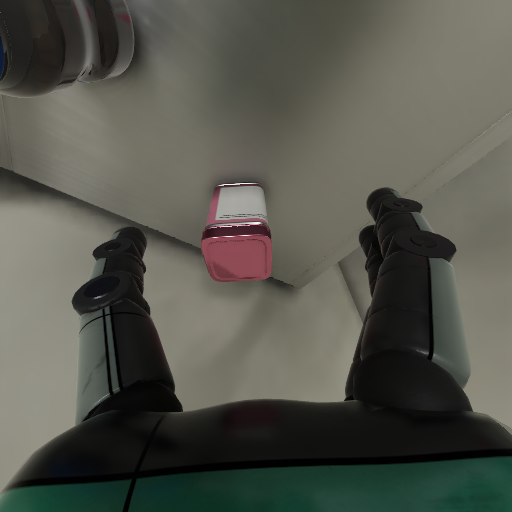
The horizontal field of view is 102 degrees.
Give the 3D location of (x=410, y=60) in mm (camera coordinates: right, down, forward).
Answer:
(153, -194, 206)

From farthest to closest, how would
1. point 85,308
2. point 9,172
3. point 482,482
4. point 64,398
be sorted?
point 9,172
point 64,398
point 85,308
point 482,482

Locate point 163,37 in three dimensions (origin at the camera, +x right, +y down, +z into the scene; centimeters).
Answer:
(-8.4, -19.9, 18.8)

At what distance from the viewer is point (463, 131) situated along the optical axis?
0.254m

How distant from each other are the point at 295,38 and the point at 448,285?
251 mm

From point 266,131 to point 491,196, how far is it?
0.564 metres

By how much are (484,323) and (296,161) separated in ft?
1.596

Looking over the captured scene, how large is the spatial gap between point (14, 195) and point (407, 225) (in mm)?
431

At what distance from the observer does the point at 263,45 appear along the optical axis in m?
0.194

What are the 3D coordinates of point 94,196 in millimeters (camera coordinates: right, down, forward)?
(-232, -86, 298)

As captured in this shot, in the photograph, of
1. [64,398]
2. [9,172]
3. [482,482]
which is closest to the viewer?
[482,482]

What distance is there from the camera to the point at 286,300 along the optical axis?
0.467 meters

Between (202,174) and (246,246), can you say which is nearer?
(246,246)

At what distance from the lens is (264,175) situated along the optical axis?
0.285m

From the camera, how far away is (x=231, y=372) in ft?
0.977

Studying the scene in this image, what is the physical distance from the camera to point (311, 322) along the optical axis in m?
0.470

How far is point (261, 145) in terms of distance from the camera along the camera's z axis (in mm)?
257

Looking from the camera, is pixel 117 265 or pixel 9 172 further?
pixel 9 172

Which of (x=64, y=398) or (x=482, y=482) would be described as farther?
(x=64, y=398)

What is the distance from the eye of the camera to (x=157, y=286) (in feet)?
1.024

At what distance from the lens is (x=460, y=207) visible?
0.510 meters

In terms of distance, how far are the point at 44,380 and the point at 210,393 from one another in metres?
0.168

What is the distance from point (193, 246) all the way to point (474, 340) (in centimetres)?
58.1
